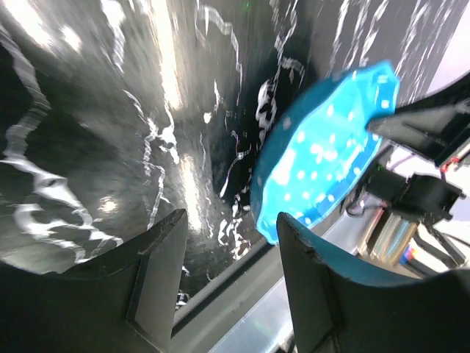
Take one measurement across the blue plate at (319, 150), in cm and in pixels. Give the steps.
Physical size ~ 17.5 cm
Opposite edges: (258, 229), (385, 61)
Size in the image = sqrt((385 - 258)**2 + (229 - 61)**2) = 211 px
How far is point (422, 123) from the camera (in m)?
0.29
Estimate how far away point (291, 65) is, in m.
0.23
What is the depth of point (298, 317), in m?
0.10
